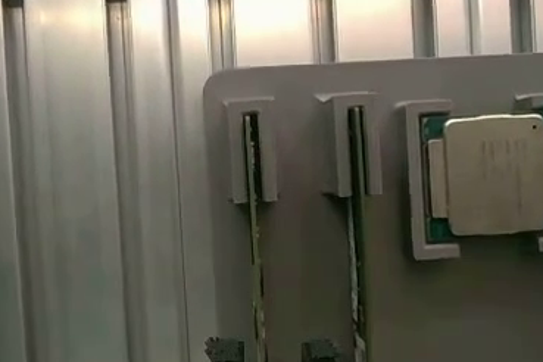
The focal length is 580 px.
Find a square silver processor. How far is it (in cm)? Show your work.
Pixel: (490, 162)
Opposite edges: (491, 115), (495, 234)
Size in the image = √((495 - 491)² + (234 - 115)²) = 119 px
Physical size ≈ 4.3 cm
Distance from the camera = focal length × physical size / size in the image = 580 × 4.3 / 119 = 21.0 cm
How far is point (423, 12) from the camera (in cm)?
23.3
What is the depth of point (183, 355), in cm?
22.8
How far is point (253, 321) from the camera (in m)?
0.22
